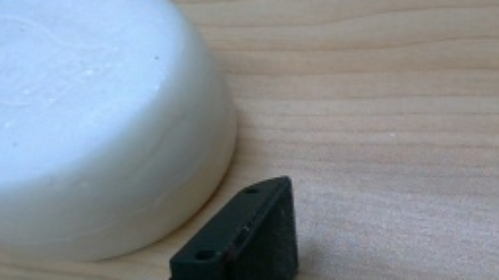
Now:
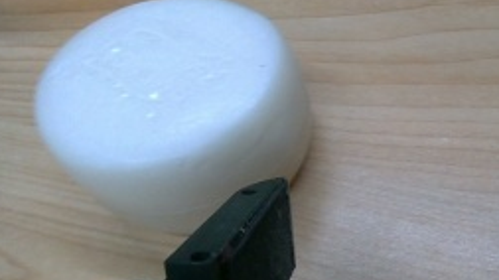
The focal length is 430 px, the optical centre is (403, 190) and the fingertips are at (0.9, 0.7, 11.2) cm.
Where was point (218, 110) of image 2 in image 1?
[99, 115]
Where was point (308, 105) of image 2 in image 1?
[231, 101]
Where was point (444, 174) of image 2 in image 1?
[391, 175]
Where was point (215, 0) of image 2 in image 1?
out of view
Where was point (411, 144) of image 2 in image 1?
[353, 142]
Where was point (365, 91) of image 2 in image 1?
[302, 83]
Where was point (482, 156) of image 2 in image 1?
[433, 152]
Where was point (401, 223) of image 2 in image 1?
[342, 234]
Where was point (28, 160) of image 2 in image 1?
out of view
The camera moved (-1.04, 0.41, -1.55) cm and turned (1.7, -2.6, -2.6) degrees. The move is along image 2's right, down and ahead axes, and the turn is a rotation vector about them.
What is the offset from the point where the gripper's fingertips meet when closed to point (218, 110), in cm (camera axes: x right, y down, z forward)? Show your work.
Match in image 1: (99, 115)
Lens distortion: small
Corrected for the turn = (99, 115) rotated by (-1.7, 2.6, 2.6) degrees = (132, 117)
Parallax in x = 132 - 218 = -86 px
Pixels from centre = 132 - 403 = -271 px
Depth = (focal length · move right - pixels from centre · move ahead) / parallax = (430 · (-1.04) - (-271) · (-1.55)) / (-86) = (-447.2 - 420.05) / (-86) = -867.25 / (-86) = 10.1 cm
Right of the camera = (x - centre x) · depth / focal length = (218 - 403) · 10.1 / 430 = -4.3 cm
Down from the camera = (y - centre y) · depth / focal length = (110 - 190) · 10.1 / 430 = -1.9 cm
Offset = (right, down, depth) - fingertips = (-4.3, -1.9, 10.1) - (0.9, 0.7, 11.2) = (-5.2, -2.6, -1.1) cm
Between the fingers? no
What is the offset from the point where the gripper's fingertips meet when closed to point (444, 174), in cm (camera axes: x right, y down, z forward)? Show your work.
Match in image 1: (391, 175)
Lens distortion: small
Corrected for the turn = (391, 175) rotated by (-1.7, 2.6, 2.6) degrees = (411, 188)
Parallax in x = 411 - 444 = -33 px
Pixels from centre = 411 - 403 = 8 px
Depth = (focal length · move right - pixels from centre · move ahead) / parallax = (430 · (-1.04) - 8 · (-1.55)) / (-33) = (-447.2 - (-12.4)) / (-33) = -434.8 / (-33) = 13.2 cm
Right of the camera = (x - centre x) · depth / focal length = (444 - 403) · 13.2 / 430 = 1.3 cm
Down from the camera = (y - centre y) · depth / focal length = (174 - 190) · 13.2 / 430 = -0.5 cm
Offset = (right, down, depth) - fingertips = (1.3, -0.5, 13.2) - (0.9, 0.7, 11.2) = (0.4, -1.2, 2.0) cm
Between the fingers? no
